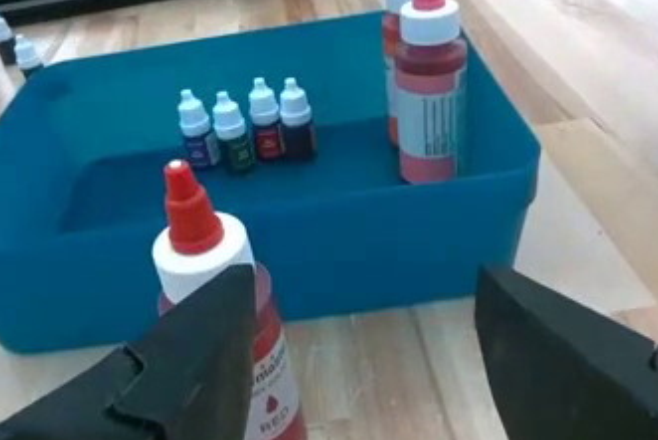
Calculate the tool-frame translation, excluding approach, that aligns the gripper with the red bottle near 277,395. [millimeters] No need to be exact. 18mm to the left / 83mm down
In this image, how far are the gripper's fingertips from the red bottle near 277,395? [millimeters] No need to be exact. Roughly 113mm
